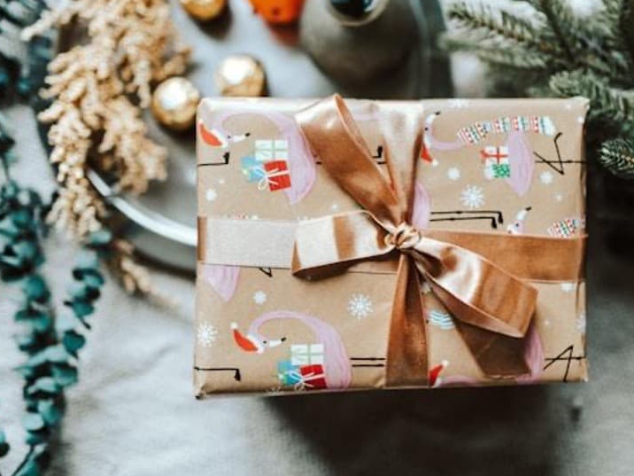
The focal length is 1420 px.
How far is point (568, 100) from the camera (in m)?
0.743
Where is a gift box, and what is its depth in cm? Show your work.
Position in the image: (390, 243)
Edge pixels: (199, 253), (584, 235)
Apparent span = √((584 - 199)² + (253 - 235)²) = 385 px
Actual span ≈ 19.8 cm
Depth = focal length × actual span / apparent span = 1420 × 19.8 / 385 = 73.0 cm
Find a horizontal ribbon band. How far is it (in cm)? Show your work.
Position in the image: (482, 243)
Edge pixels: (200, 240), (583, 256)
Apparent span = √((583 - 200)² + (256 - 240)²) = 383 px
Actual span ≈ 19.7 cm
Depth = focal length × actual span / apparent span = 1420 × 19.7 / 383 = 73.0 cm
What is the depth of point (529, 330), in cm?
74.0
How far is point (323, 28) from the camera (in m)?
0.806
